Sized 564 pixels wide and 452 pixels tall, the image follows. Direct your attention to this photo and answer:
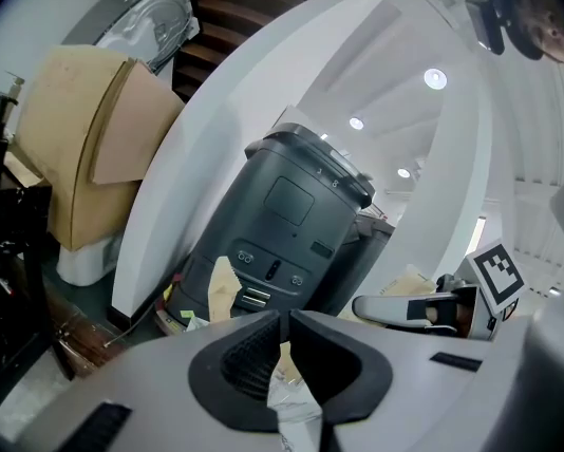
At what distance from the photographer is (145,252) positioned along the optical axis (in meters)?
0.408

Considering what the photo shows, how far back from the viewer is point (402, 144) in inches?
168.25

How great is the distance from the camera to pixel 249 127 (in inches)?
31.39

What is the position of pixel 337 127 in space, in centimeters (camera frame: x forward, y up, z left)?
(478.4, 337.9, -187.0)

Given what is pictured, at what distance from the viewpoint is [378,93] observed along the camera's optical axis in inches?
135.85

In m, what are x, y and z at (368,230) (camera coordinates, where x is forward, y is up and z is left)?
(0.872, -0.026, -0.508)

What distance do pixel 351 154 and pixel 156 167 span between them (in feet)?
19.723

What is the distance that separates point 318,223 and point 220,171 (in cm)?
57.7

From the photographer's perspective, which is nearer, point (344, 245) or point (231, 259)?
point (231, 259)

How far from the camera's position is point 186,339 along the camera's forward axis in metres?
0.064

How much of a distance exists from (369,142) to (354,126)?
0.812 m

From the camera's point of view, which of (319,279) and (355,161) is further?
(355,161)

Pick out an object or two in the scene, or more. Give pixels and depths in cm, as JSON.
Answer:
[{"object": "grey machine", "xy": [292, 214], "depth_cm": 56.0}]

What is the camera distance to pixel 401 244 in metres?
0.529

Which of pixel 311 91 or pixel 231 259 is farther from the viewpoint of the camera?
pixel 311 91

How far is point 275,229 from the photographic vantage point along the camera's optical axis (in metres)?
0.556

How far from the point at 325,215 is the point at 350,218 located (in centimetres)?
13.9

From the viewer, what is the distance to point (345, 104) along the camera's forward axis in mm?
4343
